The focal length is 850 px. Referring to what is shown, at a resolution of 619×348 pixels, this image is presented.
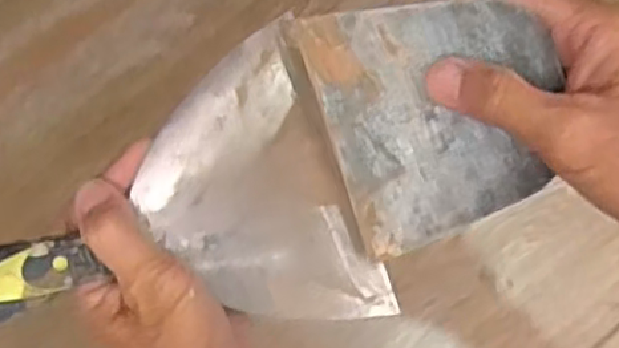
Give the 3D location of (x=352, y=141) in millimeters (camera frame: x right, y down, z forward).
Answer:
(18, -14, 366)

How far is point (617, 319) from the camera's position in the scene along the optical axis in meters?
0.578

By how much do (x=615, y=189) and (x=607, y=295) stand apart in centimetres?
29.3

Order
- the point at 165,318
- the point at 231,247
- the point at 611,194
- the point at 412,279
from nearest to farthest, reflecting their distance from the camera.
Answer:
the point at 611,194
the point at 165,318
the point at 231,247
the point at 412,279

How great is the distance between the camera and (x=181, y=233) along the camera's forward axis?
0.381 metres

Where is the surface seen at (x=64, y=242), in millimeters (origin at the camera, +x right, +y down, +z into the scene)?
(-107, 30, 367)

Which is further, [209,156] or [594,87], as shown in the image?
[209,156]

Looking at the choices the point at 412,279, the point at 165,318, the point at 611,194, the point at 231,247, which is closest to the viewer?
the point at 611,194

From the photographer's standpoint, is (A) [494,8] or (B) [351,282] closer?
(A) [494,8]

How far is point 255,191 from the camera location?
0.388 metres

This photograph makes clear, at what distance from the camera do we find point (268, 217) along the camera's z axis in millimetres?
388

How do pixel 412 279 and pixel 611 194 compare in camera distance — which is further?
pixel 412 279

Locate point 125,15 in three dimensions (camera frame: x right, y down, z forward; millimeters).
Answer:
(-136, -118, 633)

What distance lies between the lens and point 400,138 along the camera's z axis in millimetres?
362

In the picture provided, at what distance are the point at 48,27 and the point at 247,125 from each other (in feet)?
1.011

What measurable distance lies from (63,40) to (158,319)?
0.344 metres

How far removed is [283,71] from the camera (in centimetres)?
39.0

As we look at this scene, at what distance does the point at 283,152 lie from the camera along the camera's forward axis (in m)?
0.390

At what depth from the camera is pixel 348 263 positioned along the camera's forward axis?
0.389 m

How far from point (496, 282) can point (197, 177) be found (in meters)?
0.278

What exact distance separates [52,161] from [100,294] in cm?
26.3

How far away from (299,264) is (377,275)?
0.120 ft

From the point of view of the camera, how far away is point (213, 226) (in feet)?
1.262
